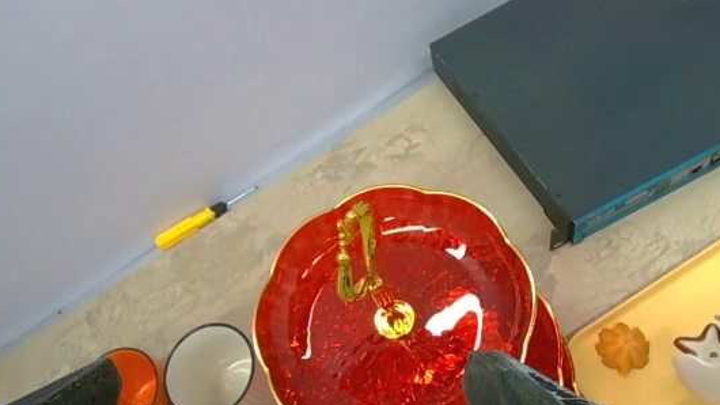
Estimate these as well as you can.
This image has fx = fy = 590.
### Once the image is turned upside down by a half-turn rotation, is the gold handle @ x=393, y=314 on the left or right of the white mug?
left

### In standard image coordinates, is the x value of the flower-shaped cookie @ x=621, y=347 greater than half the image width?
yes

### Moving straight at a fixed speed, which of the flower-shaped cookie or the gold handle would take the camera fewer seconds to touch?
the gold handle

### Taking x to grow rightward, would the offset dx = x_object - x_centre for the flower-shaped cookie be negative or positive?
positive

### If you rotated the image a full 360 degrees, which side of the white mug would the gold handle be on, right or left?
right

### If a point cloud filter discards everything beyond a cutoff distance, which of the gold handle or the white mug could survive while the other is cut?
the gold handle

